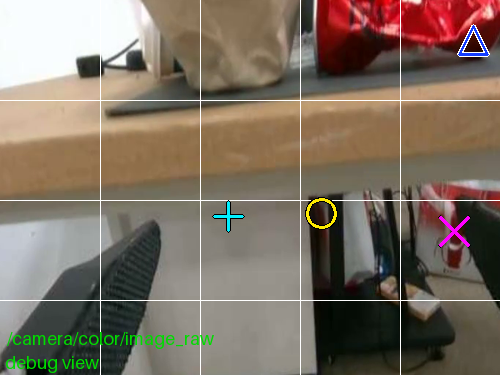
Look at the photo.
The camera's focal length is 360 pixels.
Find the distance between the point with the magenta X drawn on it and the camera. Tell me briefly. 127 cm or so.
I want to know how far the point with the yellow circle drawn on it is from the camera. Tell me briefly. Around 114 cm.
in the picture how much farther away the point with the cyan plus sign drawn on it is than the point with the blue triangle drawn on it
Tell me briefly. It's 67 cm deeper.
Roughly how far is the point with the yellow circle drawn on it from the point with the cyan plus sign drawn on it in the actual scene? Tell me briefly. Estimated: 38 cm.
